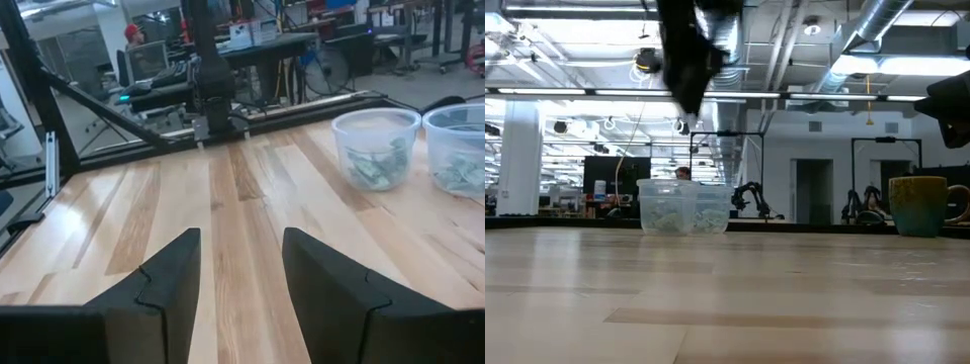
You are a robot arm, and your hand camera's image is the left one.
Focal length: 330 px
[request] Tell me whether the small pale green-and-white wrapped packets seen at (x=374, y=168) sits left of the fingers. (Y/N)
[reply] N
[request] How far forward of the tool tip is the small pale green-and-white wrapped packets seen at (x=374, y=168), along the tool axis, in centimetres? A rough figure will do.
[reply] Approximately 30 cm
